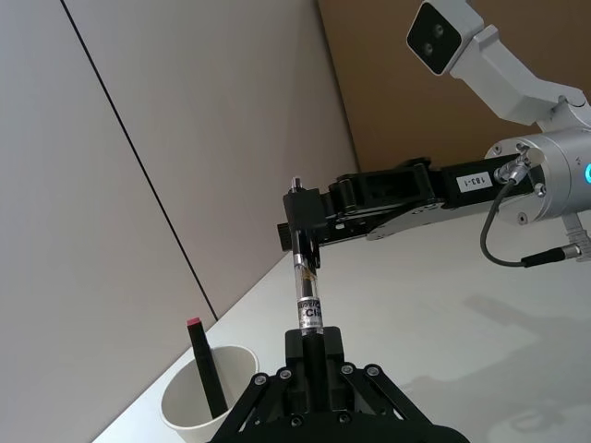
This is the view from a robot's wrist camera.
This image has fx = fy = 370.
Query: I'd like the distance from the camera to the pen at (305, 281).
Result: Somewhere near 17.3 cm.
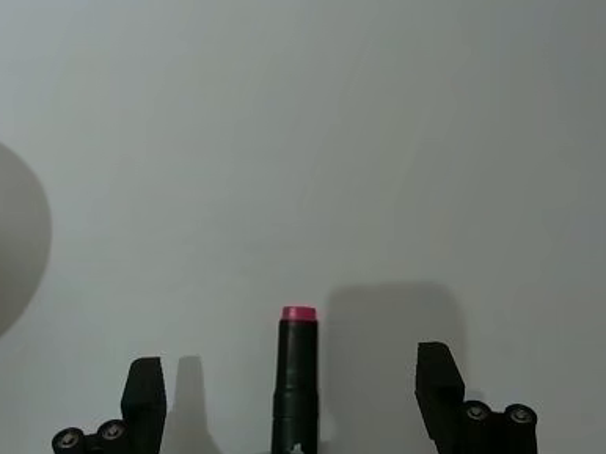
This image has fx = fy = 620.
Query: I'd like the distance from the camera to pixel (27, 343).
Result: Somewhere near 21.8 cm.
